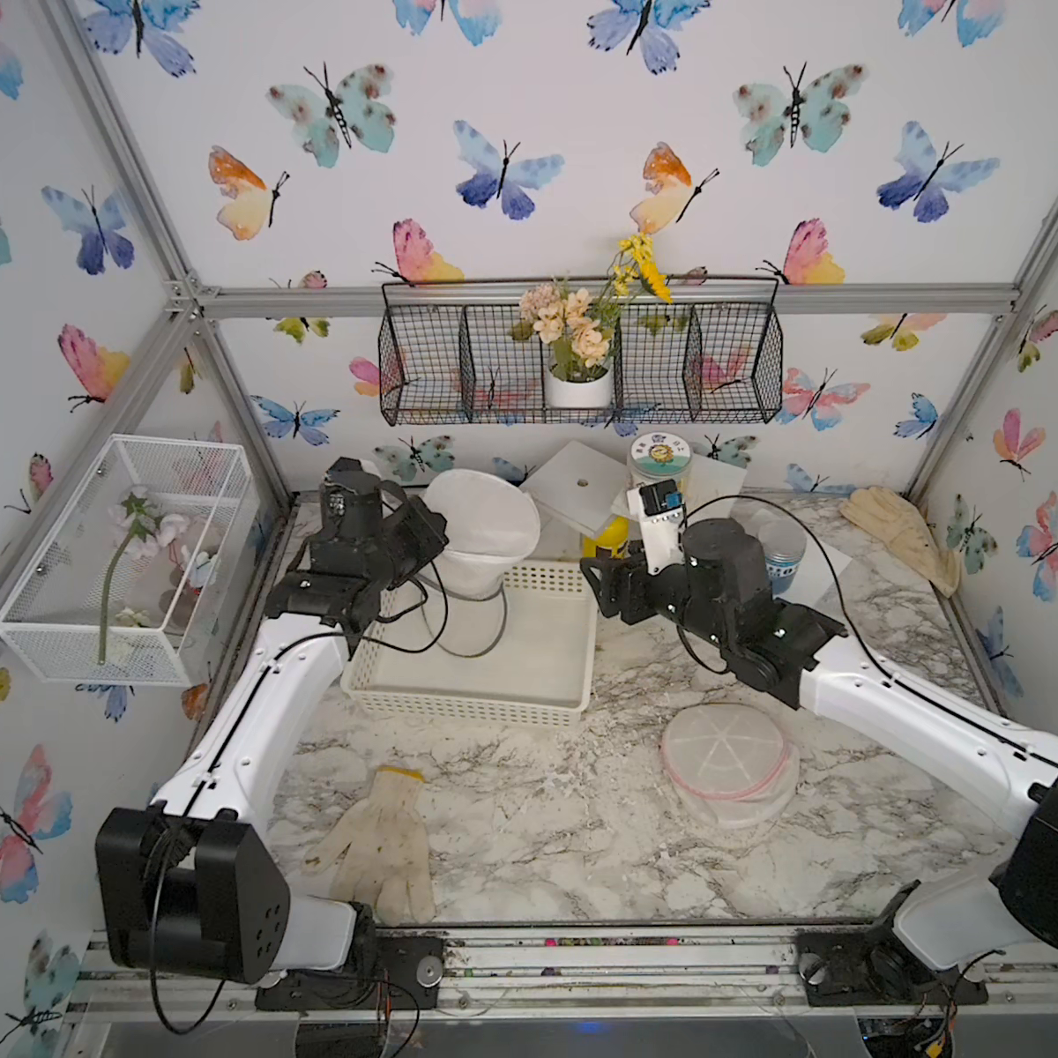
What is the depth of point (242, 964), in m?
0.420
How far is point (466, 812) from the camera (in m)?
0.877
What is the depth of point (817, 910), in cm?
80.1
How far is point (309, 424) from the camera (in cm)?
115.9
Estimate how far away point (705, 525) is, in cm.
61.5
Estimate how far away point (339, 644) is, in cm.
55.4
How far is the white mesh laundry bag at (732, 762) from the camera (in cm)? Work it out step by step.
Actual size ≈ 17.8 cm
Endpoints: (682, 712), (781, 811)
Size in pixels = √((781 - 682)² + (811 - 712)²) = 140 px
Focal length ≈ 660 px
Depth = focal length · actual size / size in pixels = 660 · 17.8 / 140 = 83.9 cm
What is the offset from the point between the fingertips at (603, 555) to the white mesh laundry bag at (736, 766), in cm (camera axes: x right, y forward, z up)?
17.3, 6.6, -26.8
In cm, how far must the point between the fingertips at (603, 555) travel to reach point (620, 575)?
9.3
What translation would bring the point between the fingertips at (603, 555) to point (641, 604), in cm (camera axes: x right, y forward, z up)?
3.5, -8.2, -5.2
